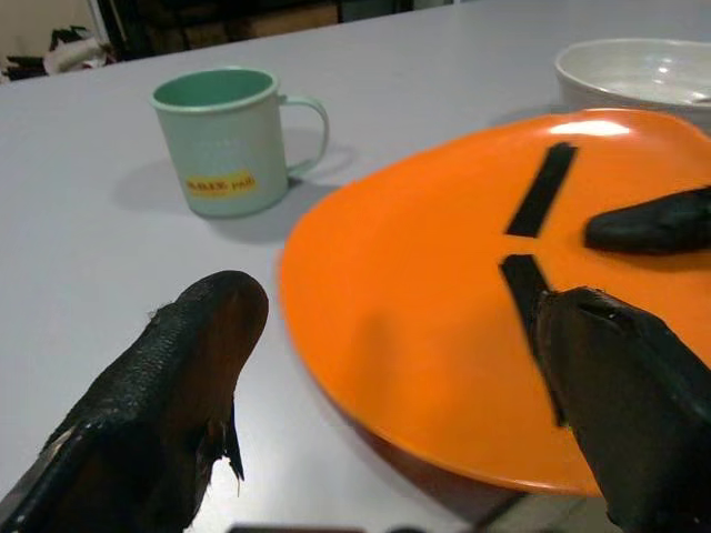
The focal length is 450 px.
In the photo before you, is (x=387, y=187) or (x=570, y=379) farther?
(x=387, y=187)

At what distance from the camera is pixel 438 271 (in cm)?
23.3

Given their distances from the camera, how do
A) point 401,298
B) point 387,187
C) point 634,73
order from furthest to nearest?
1. point 634,73
2. point 387,187
3. point 401,298

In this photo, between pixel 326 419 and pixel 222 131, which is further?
pixel 222 131

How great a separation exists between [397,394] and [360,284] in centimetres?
6.8

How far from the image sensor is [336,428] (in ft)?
0.617

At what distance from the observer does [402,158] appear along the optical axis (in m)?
0.364

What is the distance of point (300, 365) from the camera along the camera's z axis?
0.683 ft

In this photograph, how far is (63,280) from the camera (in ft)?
0.894

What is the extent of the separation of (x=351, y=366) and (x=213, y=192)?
17.0 cm

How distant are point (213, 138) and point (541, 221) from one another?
0.197m

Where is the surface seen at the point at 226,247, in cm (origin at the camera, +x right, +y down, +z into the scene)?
(-8.5, -1.3, 28.8)

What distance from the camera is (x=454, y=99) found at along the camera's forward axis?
0.454 m

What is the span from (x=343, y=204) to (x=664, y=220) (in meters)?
0.169

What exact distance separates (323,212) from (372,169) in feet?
0.305

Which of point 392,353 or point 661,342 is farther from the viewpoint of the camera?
point 392,353

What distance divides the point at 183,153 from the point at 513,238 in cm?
20.4

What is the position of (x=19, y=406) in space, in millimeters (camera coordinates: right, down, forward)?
(-157, 65, 207)

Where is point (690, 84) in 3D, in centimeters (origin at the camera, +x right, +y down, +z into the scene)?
(28.3, -15.6, 38.2)

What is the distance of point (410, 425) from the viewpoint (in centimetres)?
16.4

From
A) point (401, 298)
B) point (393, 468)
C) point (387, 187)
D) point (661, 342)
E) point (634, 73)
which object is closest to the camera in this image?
point (661, 342)

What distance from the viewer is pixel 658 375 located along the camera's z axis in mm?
65

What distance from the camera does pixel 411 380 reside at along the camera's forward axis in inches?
7.27
